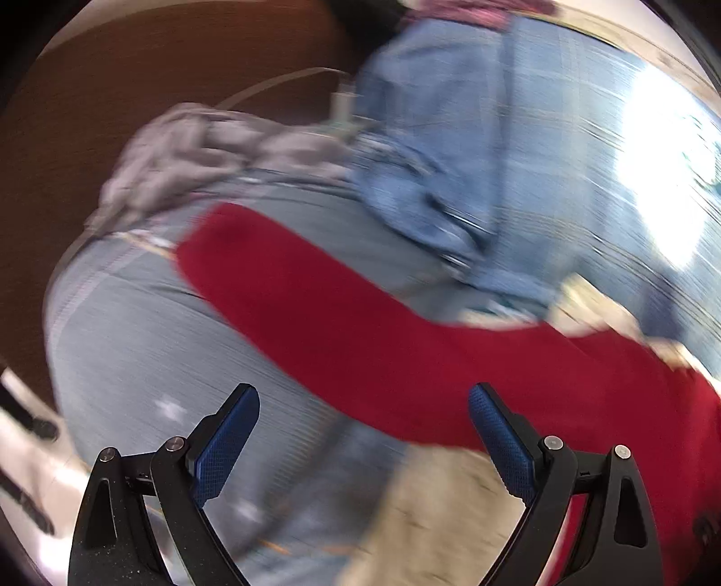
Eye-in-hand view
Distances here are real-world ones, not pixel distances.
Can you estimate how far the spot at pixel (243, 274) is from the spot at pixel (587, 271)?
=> 17.6 inches.
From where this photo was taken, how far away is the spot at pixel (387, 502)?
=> 7.4 inches.
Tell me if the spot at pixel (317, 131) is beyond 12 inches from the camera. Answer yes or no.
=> Yes.
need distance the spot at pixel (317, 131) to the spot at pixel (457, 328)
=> 15.1 inches.
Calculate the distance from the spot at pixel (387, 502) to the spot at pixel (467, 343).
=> 6.8 inches.
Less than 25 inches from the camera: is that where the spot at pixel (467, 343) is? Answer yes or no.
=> Yes.
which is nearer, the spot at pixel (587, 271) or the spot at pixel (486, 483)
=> The spot at pixel (486, 483).
